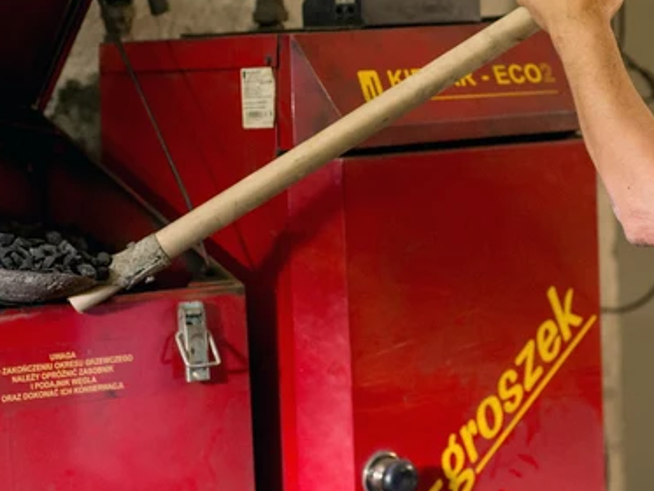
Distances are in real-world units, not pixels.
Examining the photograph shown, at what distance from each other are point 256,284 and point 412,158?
300 mm

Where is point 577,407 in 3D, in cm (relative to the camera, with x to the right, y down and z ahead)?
(35, 23, 246)

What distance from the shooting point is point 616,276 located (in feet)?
11.8

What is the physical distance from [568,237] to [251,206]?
1.81 ft

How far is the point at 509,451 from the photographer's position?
2395 mm

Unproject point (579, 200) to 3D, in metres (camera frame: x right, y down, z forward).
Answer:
(0.36, -0.06, 2.44)

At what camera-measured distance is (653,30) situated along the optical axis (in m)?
3.68

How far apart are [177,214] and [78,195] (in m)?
0.15

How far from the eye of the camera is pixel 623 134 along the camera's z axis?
5.46 ft

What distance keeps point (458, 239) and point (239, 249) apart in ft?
1.05

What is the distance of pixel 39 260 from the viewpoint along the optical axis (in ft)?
7.36

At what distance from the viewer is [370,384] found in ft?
7.50

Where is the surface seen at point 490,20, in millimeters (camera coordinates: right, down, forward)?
(250, -346, 2655)

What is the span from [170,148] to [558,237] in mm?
580

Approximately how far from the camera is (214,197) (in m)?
2.25

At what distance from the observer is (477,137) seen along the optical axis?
7.72 ft

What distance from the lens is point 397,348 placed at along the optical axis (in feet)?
7.54

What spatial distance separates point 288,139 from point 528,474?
574mm
